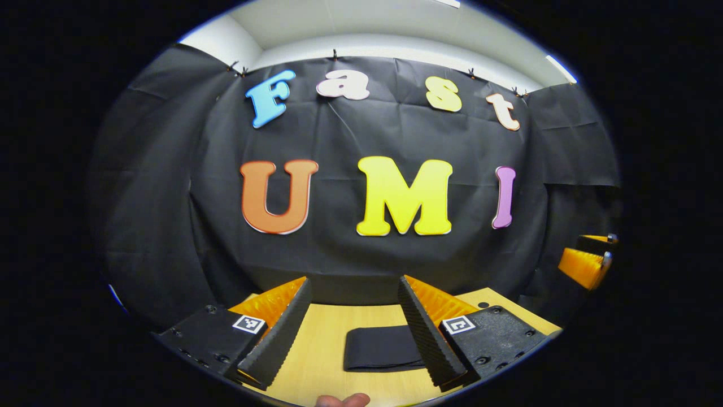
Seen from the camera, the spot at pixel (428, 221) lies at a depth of 24.5 in.
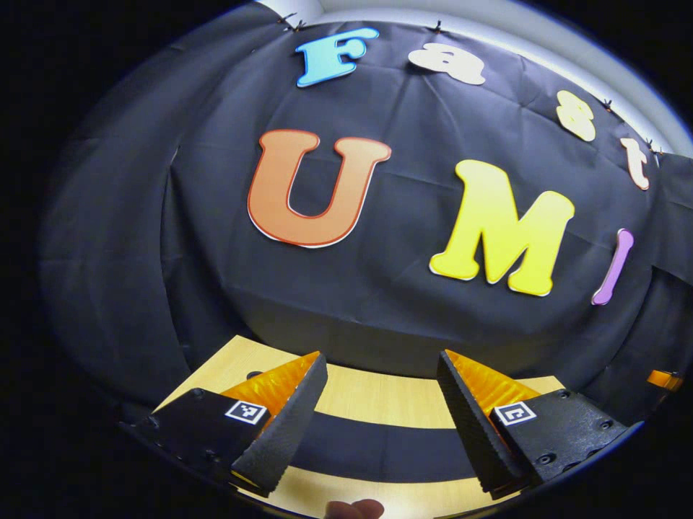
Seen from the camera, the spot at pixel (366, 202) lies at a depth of 18.7 in.
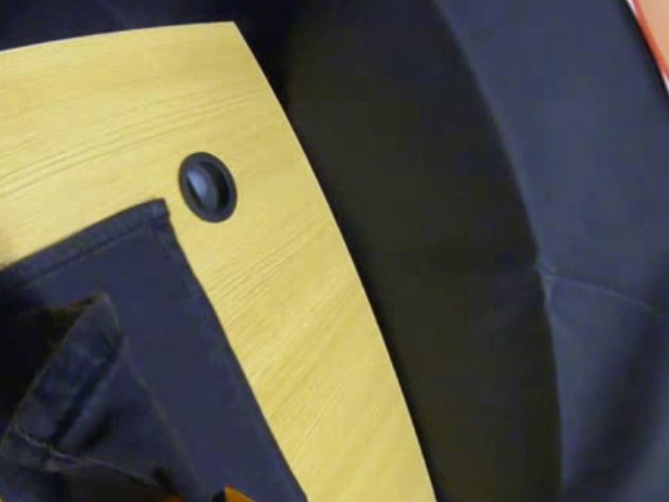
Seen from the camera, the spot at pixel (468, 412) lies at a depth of 20.9 in.
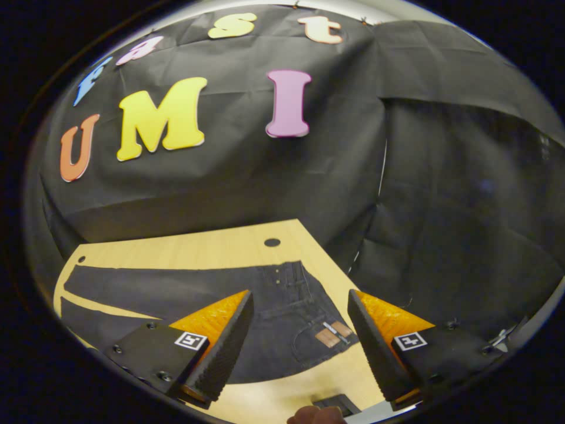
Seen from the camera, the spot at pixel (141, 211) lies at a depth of 23.6 in.
